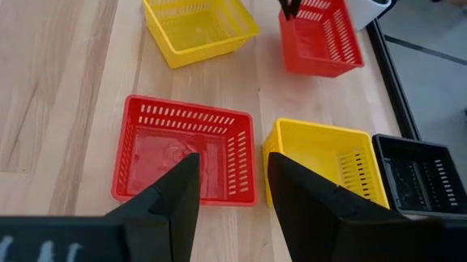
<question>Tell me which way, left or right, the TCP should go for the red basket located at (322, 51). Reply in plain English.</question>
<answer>Pretty sure it's right.</answer>
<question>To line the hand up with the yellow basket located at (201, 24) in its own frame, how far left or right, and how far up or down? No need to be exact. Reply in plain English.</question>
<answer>Move the gripper 3 cm to the left and 5 cm up.</answer>
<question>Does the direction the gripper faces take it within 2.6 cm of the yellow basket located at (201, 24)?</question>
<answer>No.</answer>
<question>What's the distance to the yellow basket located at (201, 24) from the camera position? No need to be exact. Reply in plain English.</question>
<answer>Approximately 44 cm.</answer>
